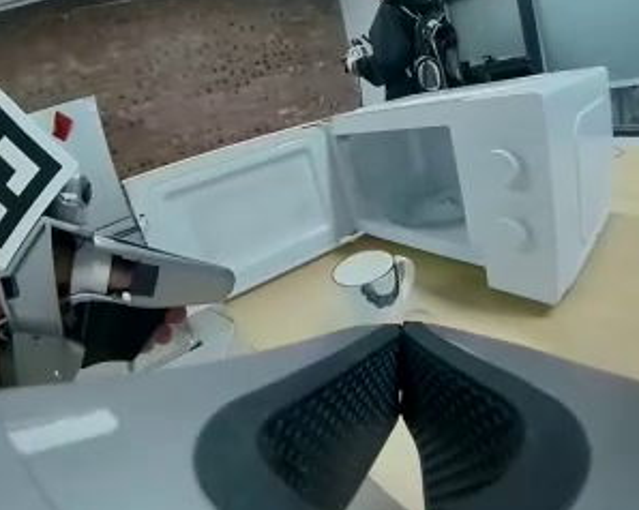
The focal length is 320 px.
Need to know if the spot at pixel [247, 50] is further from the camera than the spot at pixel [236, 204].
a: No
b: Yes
b
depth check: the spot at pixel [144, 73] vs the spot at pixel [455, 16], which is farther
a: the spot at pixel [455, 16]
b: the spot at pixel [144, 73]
b
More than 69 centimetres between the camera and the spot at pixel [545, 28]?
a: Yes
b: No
a
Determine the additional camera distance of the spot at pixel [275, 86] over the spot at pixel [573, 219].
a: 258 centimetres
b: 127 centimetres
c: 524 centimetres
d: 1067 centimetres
a
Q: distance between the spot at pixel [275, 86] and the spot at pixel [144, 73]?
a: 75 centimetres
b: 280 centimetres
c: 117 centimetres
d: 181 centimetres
c
